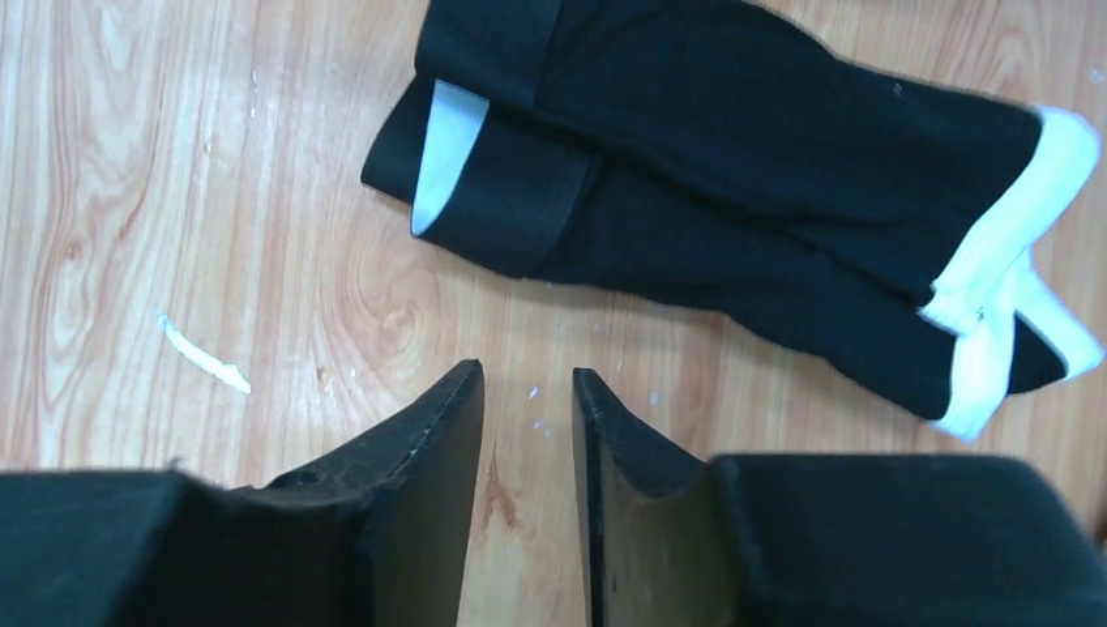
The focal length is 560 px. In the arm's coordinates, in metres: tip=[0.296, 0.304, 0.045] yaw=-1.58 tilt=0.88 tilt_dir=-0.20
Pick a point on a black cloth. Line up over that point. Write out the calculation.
Black cloth: at (559, 214)
Where the gripper would land: (510, 365)
Gap right in the picture ~ 0.009 m
Gap up in the picture ~ 0.042 m
Picture right, in the arm's axes = (cos(yaw), sin(yaw)) = (cos(-1.58), sin(-1.58)) = (-0.009, -1.000)
Picture up, in the arm's axes = (-sin(yaw), cos(yaw)) = (1.000, -0.009)
Move = gap right * picture right + gap up * picture up = 0.009 * (-0.009, -1.000) + 0.042 * (1.000, -0.009) = (0.042, -0.009) m
Target = tip + move = (0.296, 0.304) + (0.042, -0.009) = (0.338, 0.295) m
Length of the move = sqrt(0.042**2 + (-0.009)**2) = 0.043 m
Already lined up (within 0.02 m)? 0.043 >= 0.02, so no
